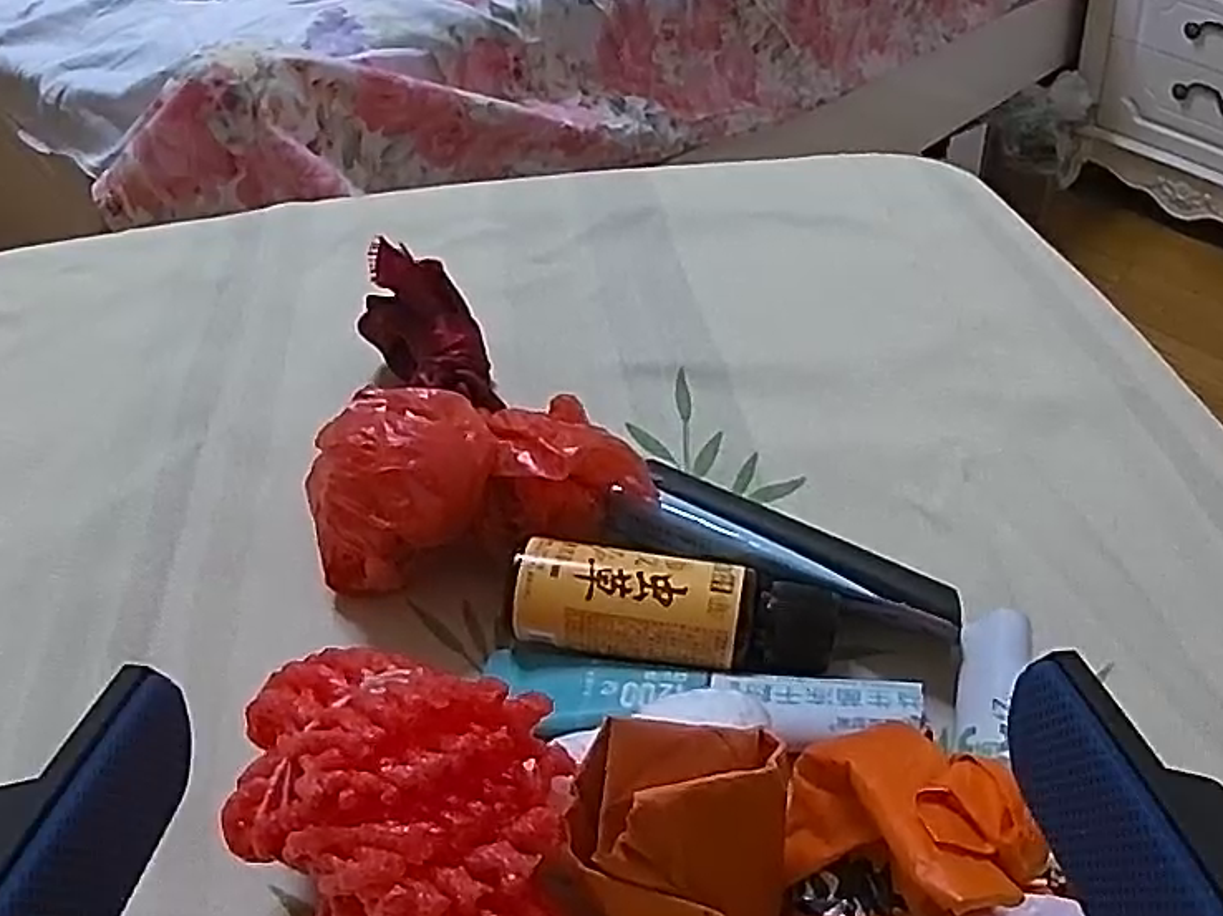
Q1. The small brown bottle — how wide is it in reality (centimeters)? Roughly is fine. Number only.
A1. 2

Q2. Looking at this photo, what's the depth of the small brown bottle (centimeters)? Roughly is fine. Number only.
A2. 21

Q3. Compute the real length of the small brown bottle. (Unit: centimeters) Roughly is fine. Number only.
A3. 7

